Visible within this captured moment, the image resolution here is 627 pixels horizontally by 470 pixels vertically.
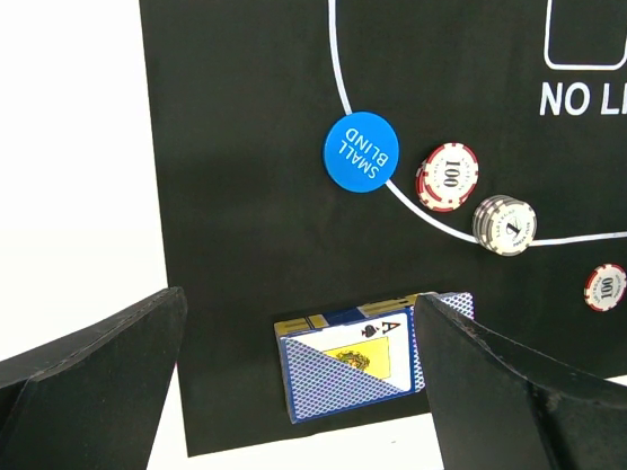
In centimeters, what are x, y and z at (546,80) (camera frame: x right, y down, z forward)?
(16.3, -10.8, 31.2)

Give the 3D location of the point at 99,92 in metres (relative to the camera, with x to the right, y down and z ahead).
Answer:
(-0.118, -0.078, 0.245)

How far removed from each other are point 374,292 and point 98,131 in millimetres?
200

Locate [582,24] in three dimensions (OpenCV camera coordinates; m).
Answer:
(0.187, -0.146, 0.310)

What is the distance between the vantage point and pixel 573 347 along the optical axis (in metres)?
0.366

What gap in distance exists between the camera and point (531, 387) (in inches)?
2.86

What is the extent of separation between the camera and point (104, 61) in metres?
0.243

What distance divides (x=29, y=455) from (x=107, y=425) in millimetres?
27

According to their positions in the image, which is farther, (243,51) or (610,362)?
(610,362)

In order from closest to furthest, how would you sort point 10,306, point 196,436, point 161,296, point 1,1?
point 161,296 < point 1,1 < point 10,306 < point 196,436

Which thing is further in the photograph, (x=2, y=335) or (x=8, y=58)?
(x=2, y=335)

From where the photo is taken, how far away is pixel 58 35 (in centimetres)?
23.5

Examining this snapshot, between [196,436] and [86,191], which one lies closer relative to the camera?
[86,191]

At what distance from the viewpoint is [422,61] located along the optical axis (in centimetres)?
28.7

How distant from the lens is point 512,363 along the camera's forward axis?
0.087 metres

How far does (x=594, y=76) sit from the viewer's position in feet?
1.053

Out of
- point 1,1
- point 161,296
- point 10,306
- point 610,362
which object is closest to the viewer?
point 161,296

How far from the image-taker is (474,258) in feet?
1.066

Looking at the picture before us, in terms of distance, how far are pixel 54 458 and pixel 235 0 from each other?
0.247m

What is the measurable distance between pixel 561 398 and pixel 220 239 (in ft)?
0.763

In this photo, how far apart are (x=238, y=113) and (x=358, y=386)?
0.192 m

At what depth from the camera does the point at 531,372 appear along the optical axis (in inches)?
3.23

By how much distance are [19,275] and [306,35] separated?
218 mm
